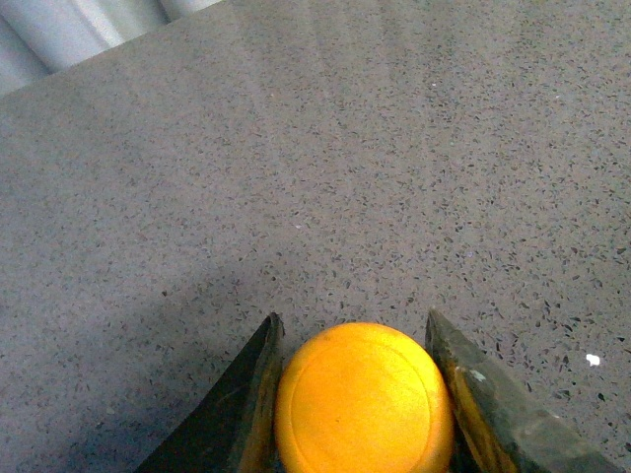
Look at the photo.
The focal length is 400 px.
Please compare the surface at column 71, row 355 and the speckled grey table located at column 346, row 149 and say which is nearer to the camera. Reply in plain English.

The surface at column 71, row 355.

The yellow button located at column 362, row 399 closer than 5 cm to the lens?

Nope

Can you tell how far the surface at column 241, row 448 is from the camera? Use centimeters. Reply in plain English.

Close to 6.2 cm.

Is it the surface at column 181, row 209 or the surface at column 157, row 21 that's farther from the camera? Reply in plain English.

The surface at column 157, row 21 is deeper.

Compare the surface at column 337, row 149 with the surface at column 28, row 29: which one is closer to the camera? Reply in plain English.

The surface at column 337, row 149 is closest.

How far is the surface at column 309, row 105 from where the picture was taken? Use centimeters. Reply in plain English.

Close to 26.4 cm.

